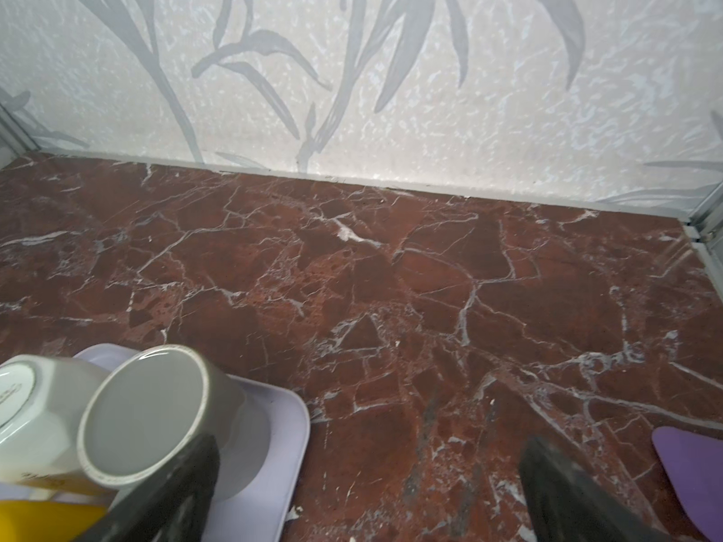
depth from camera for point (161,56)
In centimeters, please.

45.1 centimeters

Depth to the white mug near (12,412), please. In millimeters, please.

188 millimeters

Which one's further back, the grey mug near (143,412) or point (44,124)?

point (44,124)

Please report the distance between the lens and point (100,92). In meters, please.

0.515 meters

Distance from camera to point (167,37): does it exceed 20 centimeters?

yes

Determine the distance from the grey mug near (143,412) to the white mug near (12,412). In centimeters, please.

8.3 centimeters

